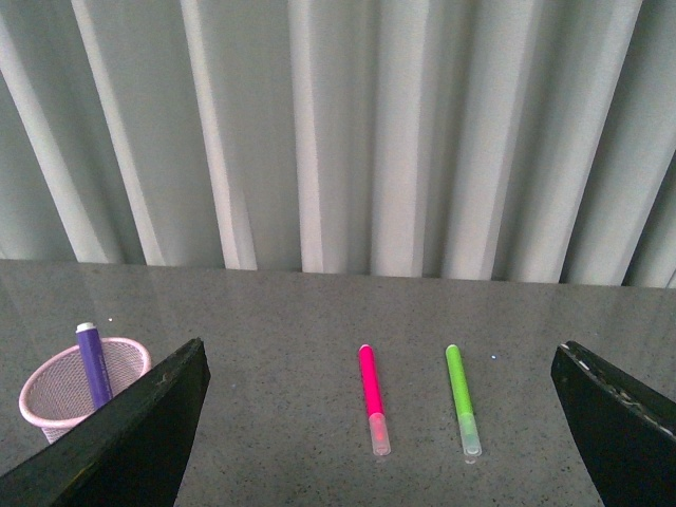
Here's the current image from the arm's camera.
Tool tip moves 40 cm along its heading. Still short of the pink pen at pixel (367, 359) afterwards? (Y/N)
N
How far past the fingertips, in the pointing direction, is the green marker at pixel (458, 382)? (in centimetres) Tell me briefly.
Around 23.7 cm to go.
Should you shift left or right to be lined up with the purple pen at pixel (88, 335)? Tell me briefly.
Pretty sure it's left.
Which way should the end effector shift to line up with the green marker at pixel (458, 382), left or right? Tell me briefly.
It's right for the green marker at pixel (458, 382).
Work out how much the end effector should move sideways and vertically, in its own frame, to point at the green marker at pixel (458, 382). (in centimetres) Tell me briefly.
It's 11.6 cm to the right and 25.9 cm down.
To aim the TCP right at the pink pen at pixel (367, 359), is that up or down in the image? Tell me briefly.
Should be down.
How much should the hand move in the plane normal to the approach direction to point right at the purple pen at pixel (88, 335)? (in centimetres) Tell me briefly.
Go 21.4 cm to the left and 15.6 cm down.
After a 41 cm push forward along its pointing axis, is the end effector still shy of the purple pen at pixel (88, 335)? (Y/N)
N
